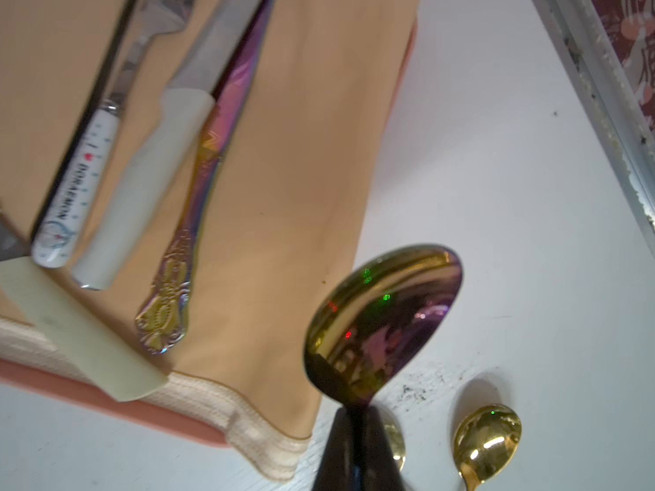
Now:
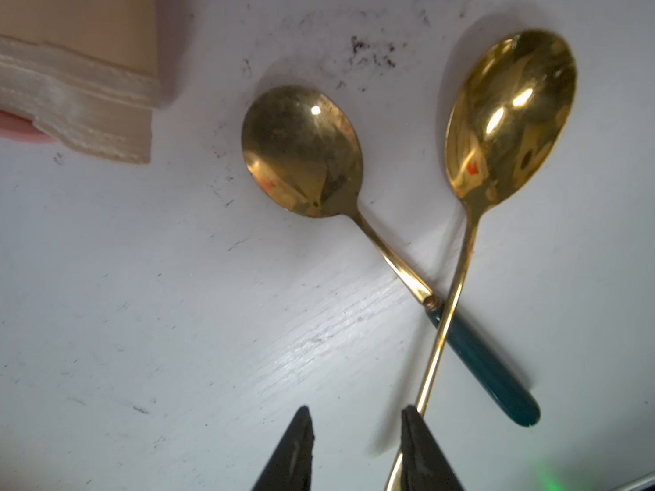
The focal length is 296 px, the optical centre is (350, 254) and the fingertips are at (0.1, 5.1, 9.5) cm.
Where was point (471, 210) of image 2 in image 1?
[469, 485]
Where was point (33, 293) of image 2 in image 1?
out of view
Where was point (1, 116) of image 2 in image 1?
[195, 424]
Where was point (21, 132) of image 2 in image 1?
[208, 436]
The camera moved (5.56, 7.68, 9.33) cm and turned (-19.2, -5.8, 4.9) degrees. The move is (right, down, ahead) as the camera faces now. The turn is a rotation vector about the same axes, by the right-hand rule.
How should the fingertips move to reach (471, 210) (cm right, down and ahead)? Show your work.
Same point in image 1: (469, 485)
Lens distortion: small, but non-square pixels can throw off triangulation
Estimated depth ≈ 11.5 cm
Right of the camera = (x - centre x) * depth / focal length = (471 - 350) * 11.5 / 296 = 4.7 cm
Down from the camera = (y - centre y) * depth / focal length = (210 - 254) * 11.5 / 296 = -1.7 cm
Offset = (right, down, depth) - fingertips = (4.7, -1.7, 11.5) - (0.1, 5.1, 9.5) = (4.6, -6.8, 2.0) cm
Between the fingers? no
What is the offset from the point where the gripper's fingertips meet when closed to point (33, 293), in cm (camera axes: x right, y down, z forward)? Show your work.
Same point in image 1: out of view, so can't triangulate
Estimated depth ≈ 13.2 cm
Right of the camera = (x - centre x) * depth / focal length = (33 - 350) * 13.2 / 296 = -14.1 cm
Down from the camera = (y - centre y) * depth / focal length = (293 - 254) * 13.2 / 296 = 1.7 cm
Offset = (right, down, depth) - fingertips = (-14.1, 1.7, 13.2) - (0.1, 5.1, 9.5) = (-14.2, -3.4, 3.7) cm
Between the fingers? no
